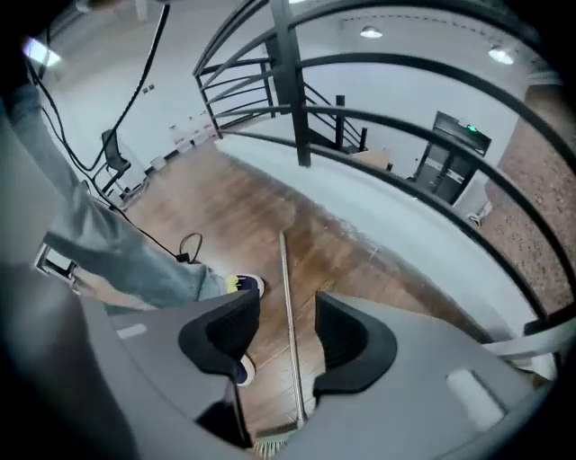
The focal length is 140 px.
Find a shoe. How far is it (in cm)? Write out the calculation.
Location: (247, 281)
Edge pixels: (226, 281), (264, 286)
Apparent size = √((264 − 226)² + (286 − 281)²) = 38 px
Physical size ≈ 12.1 cm
Distance = focal length × physical size ÷ apparent size = 140 × 12.1 ÷ 38 = 44.6 cm
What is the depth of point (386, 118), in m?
0.265
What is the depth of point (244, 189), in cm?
76.6
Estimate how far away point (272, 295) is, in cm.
42.6
